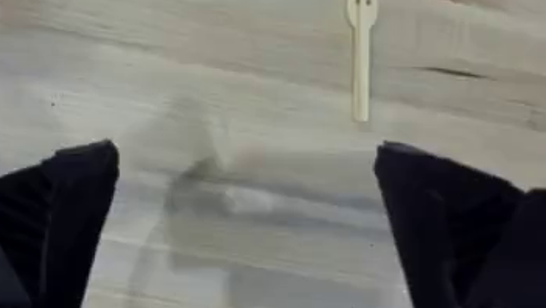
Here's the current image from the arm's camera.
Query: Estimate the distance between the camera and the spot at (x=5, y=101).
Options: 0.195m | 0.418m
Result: 0.418m
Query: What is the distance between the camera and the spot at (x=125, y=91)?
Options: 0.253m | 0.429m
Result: 0.429m
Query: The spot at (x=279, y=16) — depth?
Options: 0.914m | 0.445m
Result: 0.445m
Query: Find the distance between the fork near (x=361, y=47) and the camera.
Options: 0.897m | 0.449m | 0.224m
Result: 0.449m
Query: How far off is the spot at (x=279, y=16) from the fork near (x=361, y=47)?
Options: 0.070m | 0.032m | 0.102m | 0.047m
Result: 0.070m
